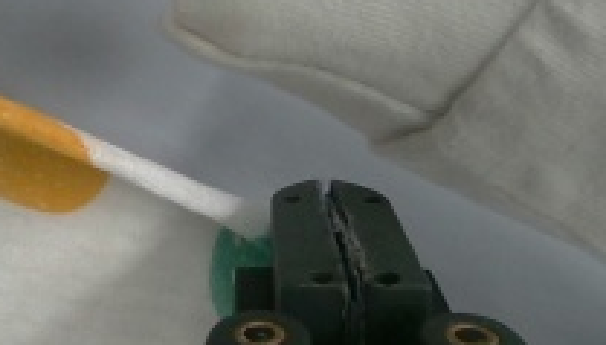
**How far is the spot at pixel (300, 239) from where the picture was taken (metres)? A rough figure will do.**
The camera is 0.09 metres from the spot at pixel (300, 239).

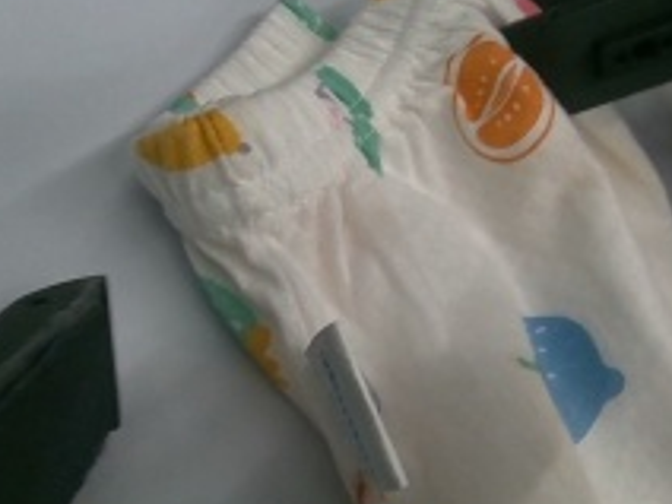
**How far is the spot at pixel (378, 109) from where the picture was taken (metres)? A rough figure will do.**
The camera is 0.14 metres from the spot at pixel (378, 109).

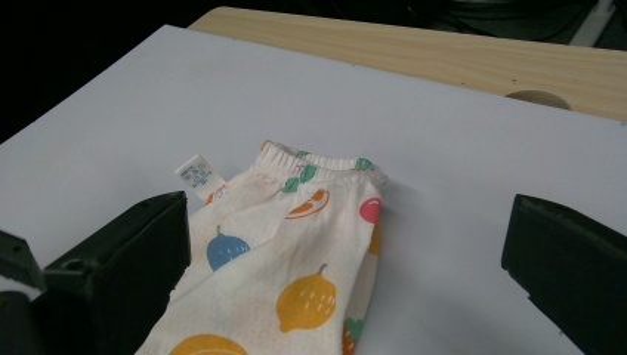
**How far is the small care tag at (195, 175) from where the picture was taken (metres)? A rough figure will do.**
The camera is 0.22 metres from the small care tag at (195, 175).

